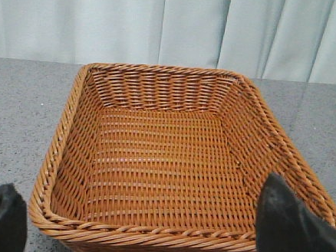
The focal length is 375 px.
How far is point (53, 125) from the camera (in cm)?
50.8
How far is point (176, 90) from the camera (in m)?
0.548
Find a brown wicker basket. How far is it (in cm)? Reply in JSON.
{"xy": [169, 172], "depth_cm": 41.8}
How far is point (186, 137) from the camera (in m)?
0.492
